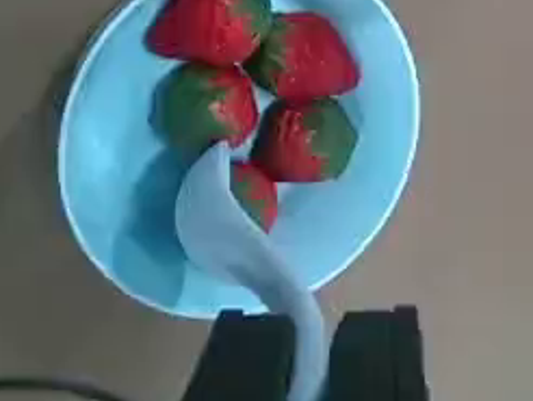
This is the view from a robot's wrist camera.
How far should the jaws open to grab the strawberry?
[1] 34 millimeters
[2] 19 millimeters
1
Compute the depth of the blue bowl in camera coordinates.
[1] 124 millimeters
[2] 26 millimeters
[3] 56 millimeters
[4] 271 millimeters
4
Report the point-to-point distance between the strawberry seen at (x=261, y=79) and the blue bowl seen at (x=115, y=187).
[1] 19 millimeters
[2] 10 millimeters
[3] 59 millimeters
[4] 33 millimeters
3
